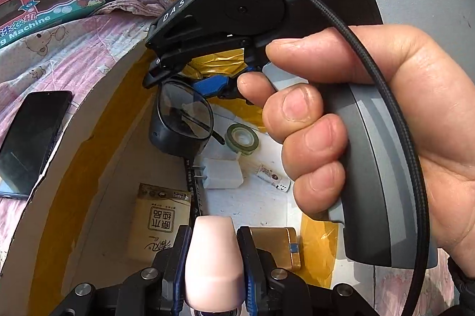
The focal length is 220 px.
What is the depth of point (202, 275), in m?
0.073
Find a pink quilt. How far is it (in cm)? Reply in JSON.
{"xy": [51, 62], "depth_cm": 28.5}
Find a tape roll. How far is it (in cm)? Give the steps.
Position in the image: (242, 140)
Edges: (226, 131), (257, 147)
Apparent size = √((257 − 226)² + (147 − 131)²) = 35 px
True size ≈ 4.9 cm
Depth = focal length × true size / apparent size = 220 × 4.9 / 35 = 30.8 cm
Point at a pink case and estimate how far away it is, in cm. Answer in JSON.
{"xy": [214, 264], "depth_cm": 7.8}
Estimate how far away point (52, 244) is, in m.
0.119
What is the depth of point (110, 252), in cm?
18.8
